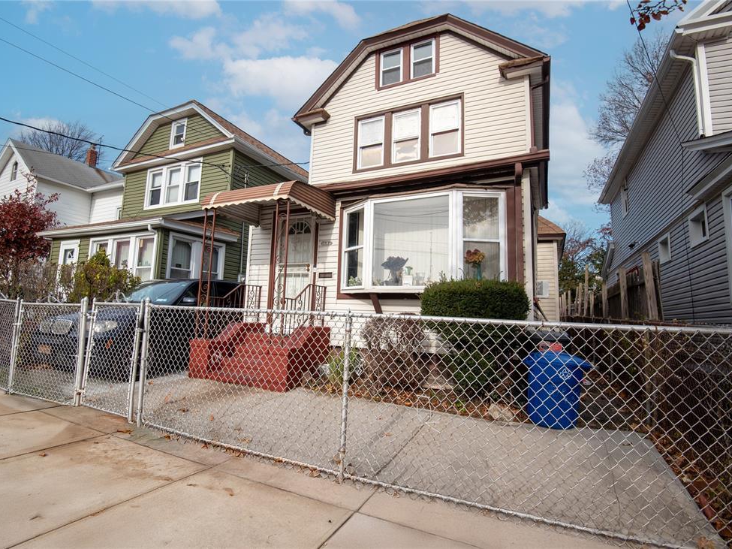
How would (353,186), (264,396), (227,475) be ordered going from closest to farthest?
(227,475), (264,396), (353,186)

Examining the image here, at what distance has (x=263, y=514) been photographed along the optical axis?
8.40ft

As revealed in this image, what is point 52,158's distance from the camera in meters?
21.3

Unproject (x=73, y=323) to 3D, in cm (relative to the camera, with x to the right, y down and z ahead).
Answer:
(-441, 73, 587)

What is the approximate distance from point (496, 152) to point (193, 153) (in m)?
11.7

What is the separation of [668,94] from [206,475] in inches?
505

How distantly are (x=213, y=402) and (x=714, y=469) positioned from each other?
5.49 metres

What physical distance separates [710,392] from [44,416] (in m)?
6.86

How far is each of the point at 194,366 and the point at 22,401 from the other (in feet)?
7.15

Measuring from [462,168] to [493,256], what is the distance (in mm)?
1821

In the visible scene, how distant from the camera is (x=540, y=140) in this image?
10.3m

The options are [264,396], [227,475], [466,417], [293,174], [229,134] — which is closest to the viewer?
[227,475]

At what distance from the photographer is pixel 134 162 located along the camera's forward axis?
52.6 feet

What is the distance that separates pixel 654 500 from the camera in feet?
9.54

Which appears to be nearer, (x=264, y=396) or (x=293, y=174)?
(x=264, y=396)

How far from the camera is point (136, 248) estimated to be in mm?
13040

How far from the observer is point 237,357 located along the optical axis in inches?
255

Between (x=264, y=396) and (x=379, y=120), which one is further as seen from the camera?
(x=379, y=120)

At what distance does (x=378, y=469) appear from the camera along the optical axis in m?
3.31

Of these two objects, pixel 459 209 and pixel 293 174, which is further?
pixel 293 174

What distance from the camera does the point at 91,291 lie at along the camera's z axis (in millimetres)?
8981

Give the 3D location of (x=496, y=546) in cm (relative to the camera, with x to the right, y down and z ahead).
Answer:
(78, 163, 230)

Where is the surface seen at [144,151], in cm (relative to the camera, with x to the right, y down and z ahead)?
(-932, -519, 1633)
